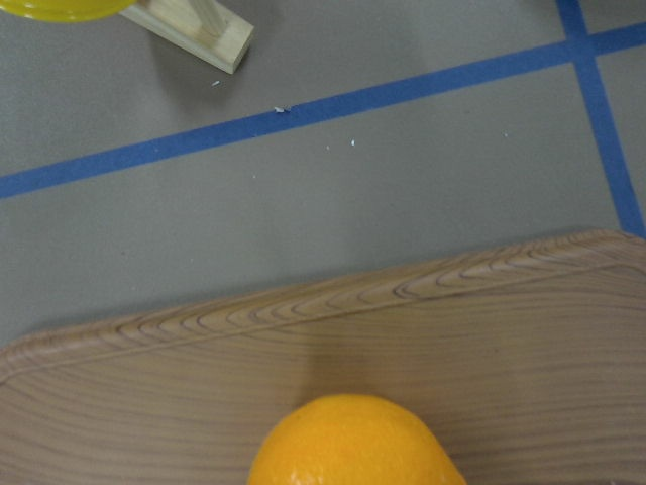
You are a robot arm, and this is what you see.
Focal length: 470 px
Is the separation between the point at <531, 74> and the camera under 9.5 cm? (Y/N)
N
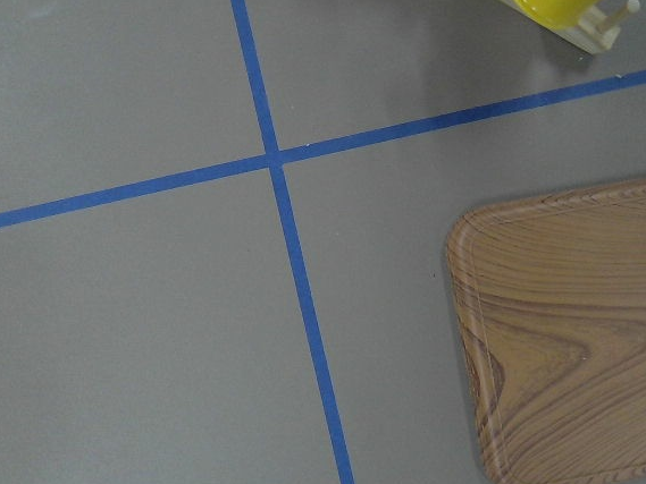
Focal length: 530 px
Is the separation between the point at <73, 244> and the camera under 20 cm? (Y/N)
N
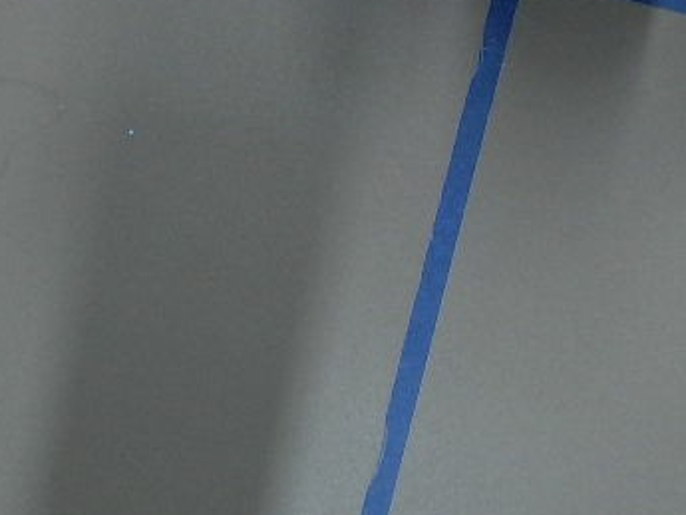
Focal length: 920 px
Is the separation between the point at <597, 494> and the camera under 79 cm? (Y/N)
Y
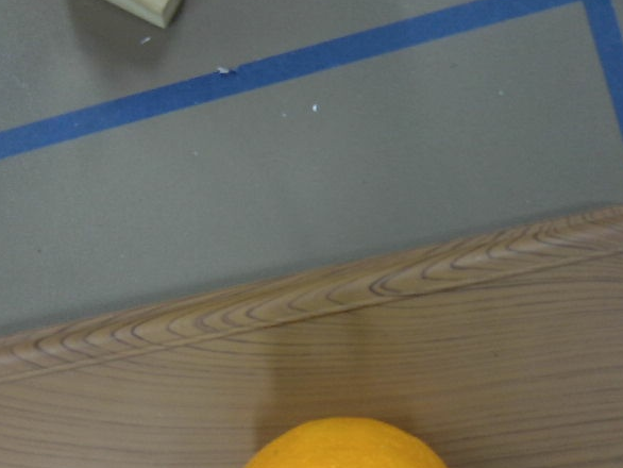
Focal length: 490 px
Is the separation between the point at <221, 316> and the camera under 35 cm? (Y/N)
Y
